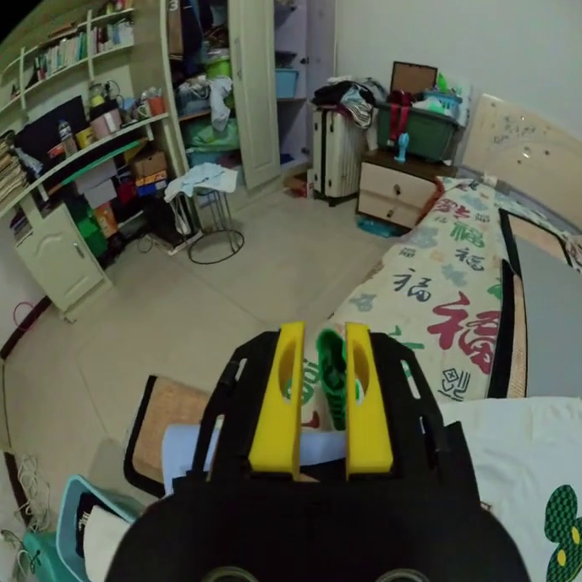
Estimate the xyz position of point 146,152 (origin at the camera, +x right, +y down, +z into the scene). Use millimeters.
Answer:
(-1204, -1149, 1607)

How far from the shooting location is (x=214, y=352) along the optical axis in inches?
48.91

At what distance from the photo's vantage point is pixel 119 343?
135.4 cm

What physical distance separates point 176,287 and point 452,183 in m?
2.005

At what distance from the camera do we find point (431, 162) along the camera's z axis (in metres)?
1.472

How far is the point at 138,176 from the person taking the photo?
1.541 meters

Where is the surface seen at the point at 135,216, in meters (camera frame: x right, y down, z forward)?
(-1.462, -0.717, 1.954)

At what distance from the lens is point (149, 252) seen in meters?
2.004

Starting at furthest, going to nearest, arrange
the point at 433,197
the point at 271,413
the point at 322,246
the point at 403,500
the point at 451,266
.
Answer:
the point at 322,246 > the point at 433,197 > the point at 451,266 > the point at 271,413 > the point at 403,500

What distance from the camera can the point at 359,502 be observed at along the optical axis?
1.54 inches

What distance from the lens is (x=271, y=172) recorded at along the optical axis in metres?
2.240

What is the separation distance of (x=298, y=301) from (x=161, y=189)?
1417mm

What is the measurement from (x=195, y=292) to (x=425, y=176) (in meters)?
1.722

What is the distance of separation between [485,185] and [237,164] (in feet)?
6.707

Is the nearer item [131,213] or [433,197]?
[433,197]

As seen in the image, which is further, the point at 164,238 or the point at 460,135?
the point at 164,238

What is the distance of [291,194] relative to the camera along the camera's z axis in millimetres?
2404

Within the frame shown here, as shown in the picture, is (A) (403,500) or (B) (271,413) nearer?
(A) (403,500)

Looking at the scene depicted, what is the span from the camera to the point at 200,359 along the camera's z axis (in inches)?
47.94

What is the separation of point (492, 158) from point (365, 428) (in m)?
2.282

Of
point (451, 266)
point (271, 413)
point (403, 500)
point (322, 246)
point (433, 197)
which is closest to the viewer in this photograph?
point (403, 500)

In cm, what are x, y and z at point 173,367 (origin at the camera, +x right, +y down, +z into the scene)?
(-66.1, 40.4, 120.3)

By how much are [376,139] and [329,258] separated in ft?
3.512
